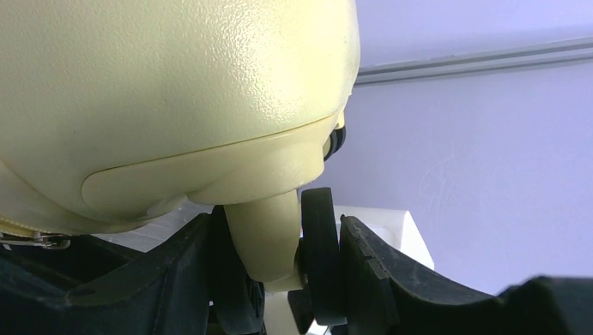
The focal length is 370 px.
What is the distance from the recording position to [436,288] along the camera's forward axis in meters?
0.078

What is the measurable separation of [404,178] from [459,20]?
0.280 meters

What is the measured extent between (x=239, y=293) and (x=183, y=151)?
56 millimetres

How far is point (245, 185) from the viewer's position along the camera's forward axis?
11.2 centimetres

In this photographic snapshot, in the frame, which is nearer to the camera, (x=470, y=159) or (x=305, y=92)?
(x=305, y=92)

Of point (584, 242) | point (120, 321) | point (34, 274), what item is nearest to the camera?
point (120, 321)

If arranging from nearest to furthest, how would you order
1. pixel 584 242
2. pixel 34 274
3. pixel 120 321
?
1. pixel 120 321
2. pixel 34 274
3. pixel 584 242

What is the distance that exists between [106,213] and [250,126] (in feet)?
0.186

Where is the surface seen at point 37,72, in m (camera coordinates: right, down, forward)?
(-0.067, -0.025, 0.093)

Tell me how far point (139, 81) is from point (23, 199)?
0.184 ft

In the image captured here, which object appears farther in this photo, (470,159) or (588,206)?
(470,159)

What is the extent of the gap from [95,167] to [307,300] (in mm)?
135

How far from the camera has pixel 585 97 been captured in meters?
0.611

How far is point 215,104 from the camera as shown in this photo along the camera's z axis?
0.100 metres

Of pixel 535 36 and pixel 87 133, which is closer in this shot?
pixel 87 133

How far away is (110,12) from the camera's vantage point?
0.296 feet

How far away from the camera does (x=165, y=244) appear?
0.363ft

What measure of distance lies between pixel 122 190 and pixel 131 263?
26 millimetres

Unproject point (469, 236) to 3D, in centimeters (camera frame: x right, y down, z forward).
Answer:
(28.3, 11.3, 61.1)

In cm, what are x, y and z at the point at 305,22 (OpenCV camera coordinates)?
(0.2, -4.0, 10.5)

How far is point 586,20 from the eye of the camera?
587 mm

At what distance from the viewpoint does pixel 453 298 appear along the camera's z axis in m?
0.068

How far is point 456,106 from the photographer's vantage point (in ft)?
2.305
